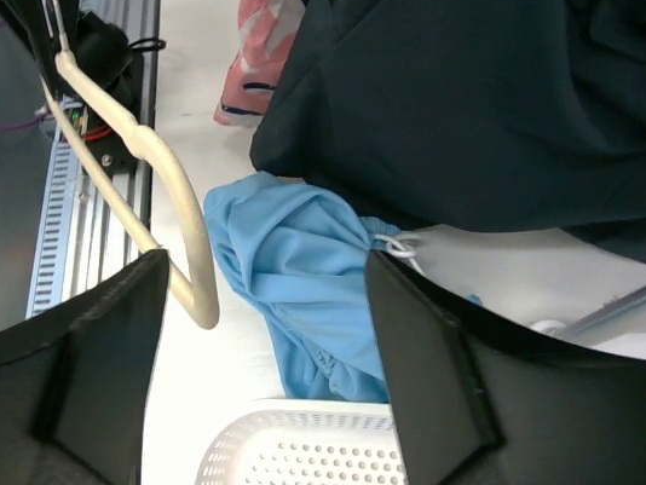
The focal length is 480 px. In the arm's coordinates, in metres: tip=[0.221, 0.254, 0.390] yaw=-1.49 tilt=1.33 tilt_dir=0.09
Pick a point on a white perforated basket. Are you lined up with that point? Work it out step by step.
White perforated basket: pixel (290, 449)
Where the gripper would land if lowered vertically: (286, 381)
Offset right in the picture ≈ 0.004 m
Offset up in the picture ≈ -0.063 m
Picture right, in the arm's axes = (cos(yaw), sin(yaw)) = (cos(-1.49), sin(-1.49)) = (0.081, -0.997)
Picture up, in the arm's axes = (-sin(yaw), cos(yaw)) = (0.997, 0.081)
Move = offset right × picture right + offset up × picture up = 0.004 × (0.081, -0.997) + (-0.063) × (0.997, 0.081) = (-0.062, -0.009) m
Target = tip + move = (0.221, 0.254) + (-0.062, -0.009) = (0.159, 0.245) m
Length of the move = √((-0.062)² + (-0.009)²) = 0.063 m
Lined up (within 0.02 m)? 0.063 ≥ 0.02, so no
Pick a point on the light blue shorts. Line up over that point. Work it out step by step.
Light blue shorts: pixel (301, 267)
Where the gripper would land if lowered vertically: (286, 381)
Offset right in the picture ≈ 0.018 m
Offset up in the picture ≈ 0.082 m
Picture right, in the arm's axes = (cos(yaw), sin(yaw)) = (cos(-1.49), sin(-1.49)) = (0.081, -0.997)
Picture up, in the arm's axes = (-sin(yaw), cos(yaw)) = (0.997, 0.081)
Move = offset right × picture right + offset up × picture up = 0.018 × (0.081, -0.997) + 0.082 × (0.997, 0.081) = (0.083, -0.011) m
Target = tip + move = (0.221, 0.254) + (0.083, -0.011) = (0.304, 0.243) m
Length of the move = √(0.083² + (-0.011)²) = 0.084 m
Lined up before the move (within 0.02 m)? 0.084 ≥ 0.02, so no
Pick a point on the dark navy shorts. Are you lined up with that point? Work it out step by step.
Dark navy shorts: pixel (460, 62)
Where the gripper would land if lowered vertically: (286, 381)
Offset right in the picture ≈ 0.121 m
Offset up in the picture ≈ 0.166 m
Picture right, in the arm's axes = (cos(yaw), sin(yaw)) = (cos(-1.49), sin(-1.49)) = (0.081, -0.997)
Picture up, in the arm's axes = (-sin(yaw), cos(yaw)) = (0.997, 0.081)
Move = offset right × picture right + offset up × picture up = 0.121 × (0.081, -0.997) + 0.166 × (0.997, 0.081) = (0.175, -0.107) m
Target = tip + move = (0.221, 0.254) + (0.175, -0.107) = (0.396, 0.147) m
Length of the move = √(0.175² + (-0.107)²) = 0.205 m
Lined up (within 0.02 m)? 0.205 ≥ 0.02, so no
